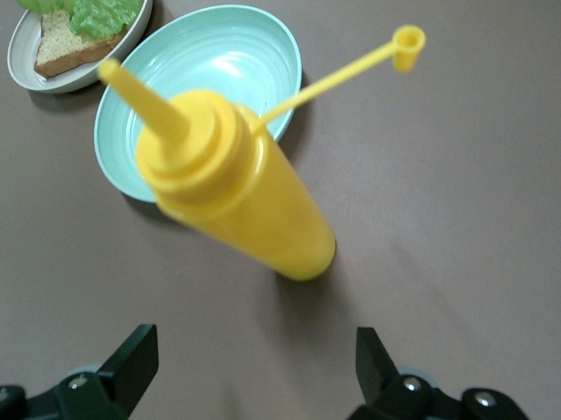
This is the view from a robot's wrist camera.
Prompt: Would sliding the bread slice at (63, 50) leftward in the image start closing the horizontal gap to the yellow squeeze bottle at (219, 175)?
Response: No

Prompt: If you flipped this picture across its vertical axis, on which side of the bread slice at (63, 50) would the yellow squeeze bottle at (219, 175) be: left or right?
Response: Left

